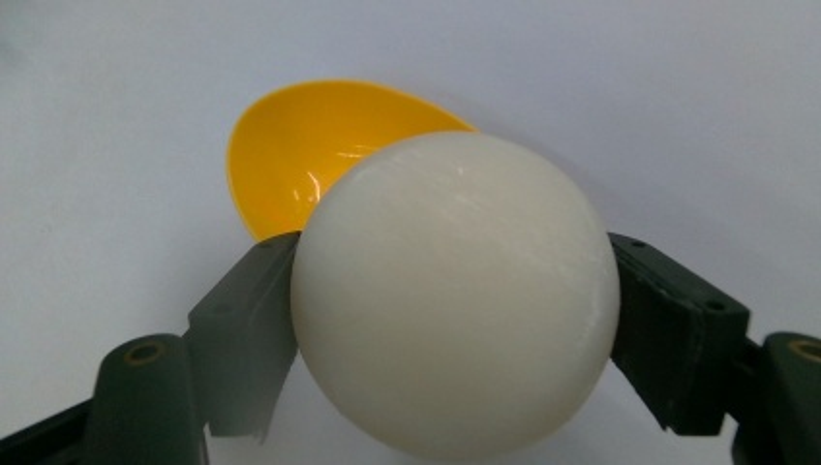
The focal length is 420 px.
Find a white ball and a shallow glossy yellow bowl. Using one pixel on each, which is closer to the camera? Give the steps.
White ball: pixel (454, 281), depth ≈ 7.4 cm
Shallow glossy yellow bowl: pixel (318, 124), depth ≈ 16.0 cm
Comparison: 7.4 < 16.0
Closer to the camera: white ball
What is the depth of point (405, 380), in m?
0.07
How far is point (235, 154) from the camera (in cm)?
15.0
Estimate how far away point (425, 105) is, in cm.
14.6
